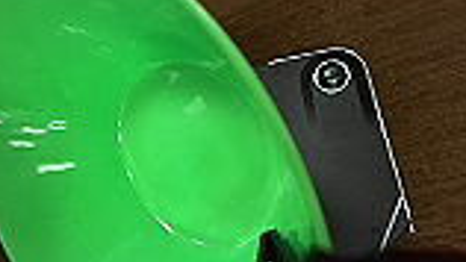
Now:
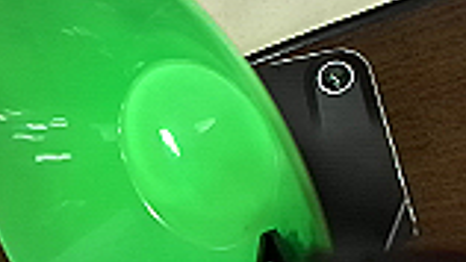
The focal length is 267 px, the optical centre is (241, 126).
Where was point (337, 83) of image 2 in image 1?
[334, 83]
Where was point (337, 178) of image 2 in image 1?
[335, 178]
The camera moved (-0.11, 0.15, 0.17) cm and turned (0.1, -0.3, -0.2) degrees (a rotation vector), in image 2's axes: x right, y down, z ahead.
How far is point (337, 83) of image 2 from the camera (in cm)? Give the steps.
Match in image 1: (334, 83)
Lens distortion: small
Without the rotation = (334, 83) rotated by (-0.1, 0.3, 0.2) degrees = (336, 84)
Disparity in x = 336 - 337 = -1 px, too small to triangulate
Estimated depth ≈ 42.1 cm
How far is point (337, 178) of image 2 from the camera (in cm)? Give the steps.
Match in image 1: (335, 178)
Lens distortion: small
Without the rotation = (335, 178) rotated by (-0.1, 0.3, 0.2) degrees = (336, 179)
Disparity in x = 336 - 337 = -1 px, too small to triangulate
Estimated depth ≈ 39.6 cm
